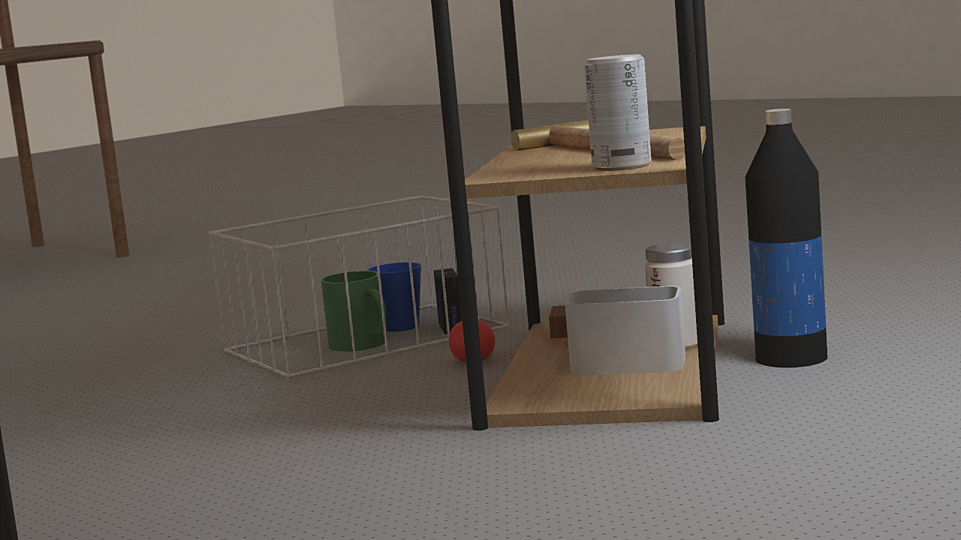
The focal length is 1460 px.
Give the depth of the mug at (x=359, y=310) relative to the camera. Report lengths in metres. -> Approx. 2.08 m
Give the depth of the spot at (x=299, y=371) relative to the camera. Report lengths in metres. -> Approx. 2.00 m
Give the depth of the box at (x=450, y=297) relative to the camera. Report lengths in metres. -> Approx. 2.13 m
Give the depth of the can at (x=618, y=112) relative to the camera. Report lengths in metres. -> Approx. 1.59 m
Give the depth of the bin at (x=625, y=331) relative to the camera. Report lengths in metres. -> Approx. 1.76 m
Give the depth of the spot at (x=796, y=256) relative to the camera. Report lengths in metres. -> Approx. 1.76 m
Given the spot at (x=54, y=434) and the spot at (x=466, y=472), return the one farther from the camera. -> The spot at (x=54, y=434)
